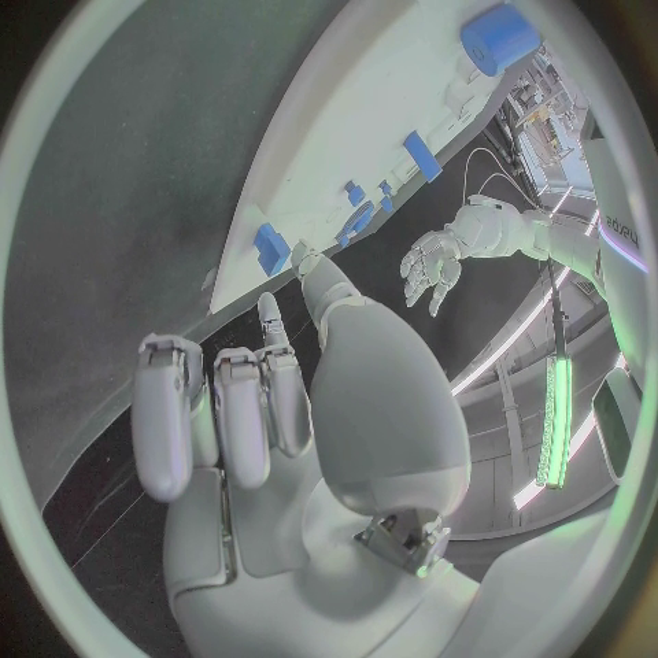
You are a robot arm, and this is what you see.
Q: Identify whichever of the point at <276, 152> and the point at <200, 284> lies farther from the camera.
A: The point at <200, 284>.
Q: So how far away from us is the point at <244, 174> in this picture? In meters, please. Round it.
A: 0.07m.
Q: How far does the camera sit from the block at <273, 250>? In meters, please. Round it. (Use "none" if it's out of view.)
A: 0.11m.
